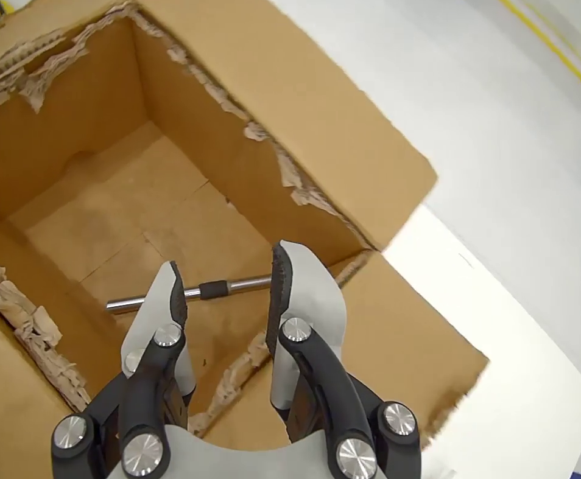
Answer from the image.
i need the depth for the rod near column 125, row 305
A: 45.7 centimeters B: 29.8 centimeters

B: 29.8 centimeters

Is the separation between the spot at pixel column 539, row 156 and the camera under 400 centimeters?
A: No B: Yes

B: Yes

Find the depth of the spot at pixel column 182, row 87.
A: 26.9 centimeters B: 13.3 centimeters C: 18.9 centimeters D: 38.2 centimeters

A: 26.9 centimeters

